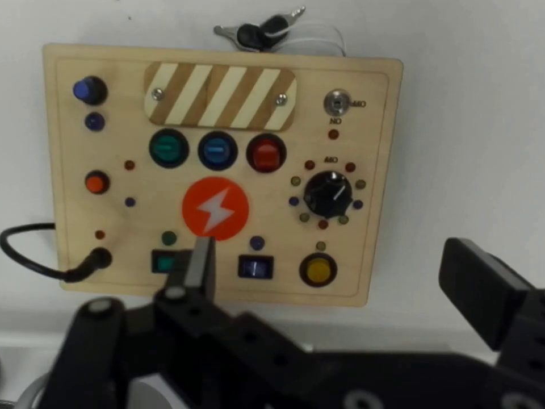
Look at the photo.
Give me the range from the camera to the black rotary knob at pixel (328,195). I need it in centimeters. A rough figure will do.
Its depth is about 22 cm.

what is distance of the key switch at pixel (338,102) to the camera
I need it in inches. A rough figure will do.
Looks like 9 in.

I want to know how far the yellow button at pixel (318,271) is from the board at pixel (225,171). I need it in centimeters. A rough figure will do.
approx 8 cm

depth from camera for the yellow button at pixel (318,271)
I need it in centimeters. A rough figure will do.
25 cm or so.

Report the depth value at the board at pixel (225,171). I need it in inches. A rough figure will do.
Looks like 9 in.

